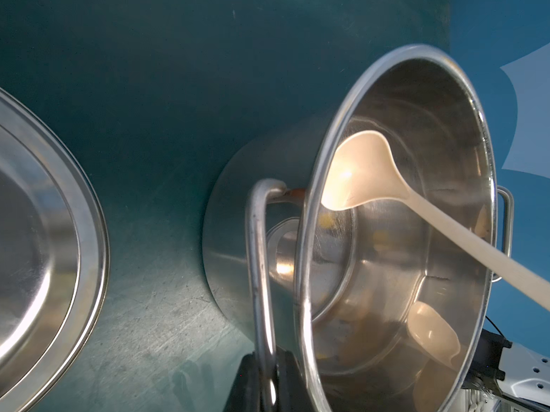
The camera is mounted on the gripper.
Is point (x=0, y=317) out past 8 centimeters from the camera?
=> Yes
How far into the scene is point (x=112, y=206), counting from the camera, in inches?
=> 7.8 inches
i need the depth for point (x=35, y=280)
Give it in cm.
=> 16.7 centimeters
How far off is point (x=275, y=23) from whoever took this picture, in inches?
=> 11.2 inches
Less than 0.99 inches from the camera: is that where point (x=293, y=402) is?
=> No
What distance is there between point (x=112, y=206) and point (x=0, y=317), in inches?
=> 3.8 inches
